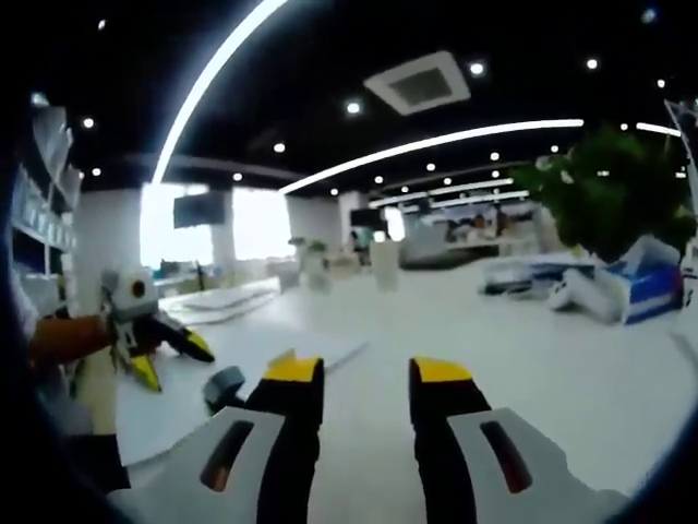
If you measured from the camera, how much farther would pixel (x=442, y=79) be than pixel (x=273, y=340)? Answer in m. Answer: About 1.65 m
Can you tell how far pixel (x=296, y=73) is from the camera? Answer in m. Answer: About 1.96 m
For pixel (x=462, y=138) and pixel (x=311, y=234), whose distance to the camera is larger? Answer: Pixel (x=311, y=234)
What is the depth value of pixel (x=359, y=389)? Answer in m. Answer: About 0.18 m
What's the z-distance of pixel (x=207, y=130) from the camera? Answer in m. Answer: About 2.58 m
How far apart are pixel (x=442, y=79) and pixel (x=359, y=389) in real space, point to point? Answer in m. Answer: About 2.90 m
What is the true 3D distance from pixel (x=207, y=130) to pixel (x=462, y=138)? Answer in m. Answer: About 4.39 m
